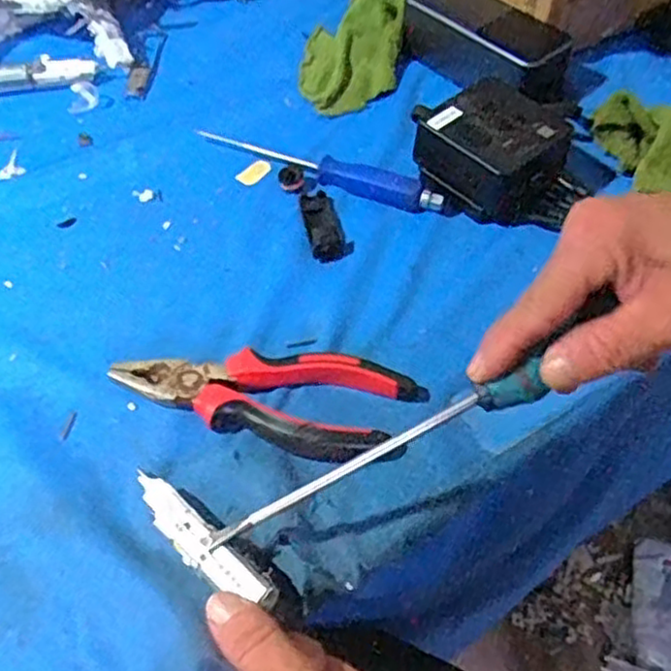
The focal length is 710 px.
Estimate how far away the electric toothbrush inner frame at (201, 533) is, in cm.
33.9
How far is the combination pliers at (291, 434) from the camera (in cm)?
39.2
